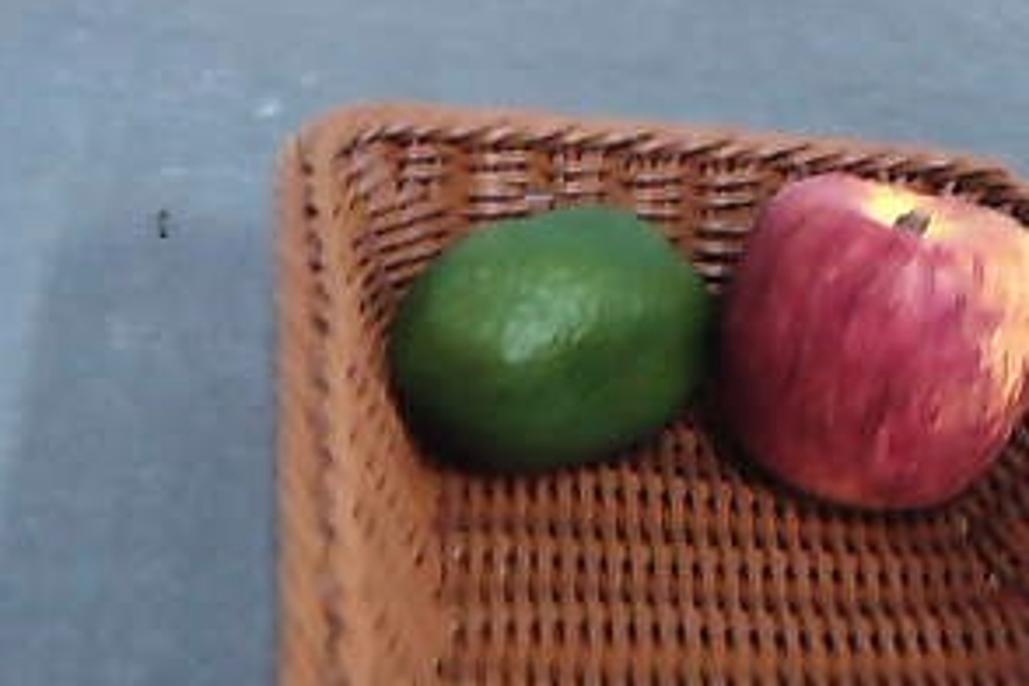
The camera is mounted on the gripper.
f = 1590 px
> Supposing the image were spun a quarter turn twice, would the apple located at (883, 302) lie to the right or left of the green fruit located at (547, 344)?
left
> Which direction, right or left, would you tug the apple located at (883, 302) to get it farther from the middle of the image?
right
